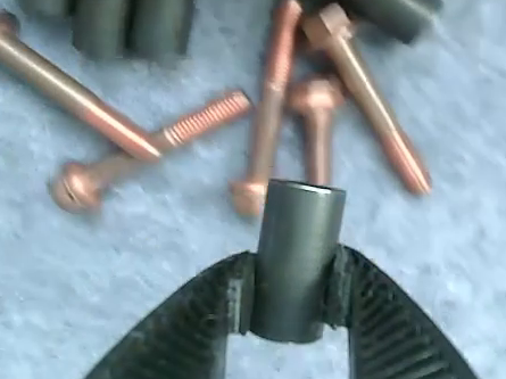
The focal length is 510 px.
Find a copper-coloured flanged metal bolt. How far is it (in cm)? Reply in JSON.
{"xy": [329, 30], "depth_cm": 15.5}
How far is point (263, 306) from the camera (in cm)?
11.6
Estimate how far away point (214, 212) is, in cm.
19.1
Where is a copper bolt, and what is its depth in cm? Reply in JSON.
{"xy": [248, 192], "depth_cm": 17.4}
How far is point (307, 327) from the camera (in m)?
0.116
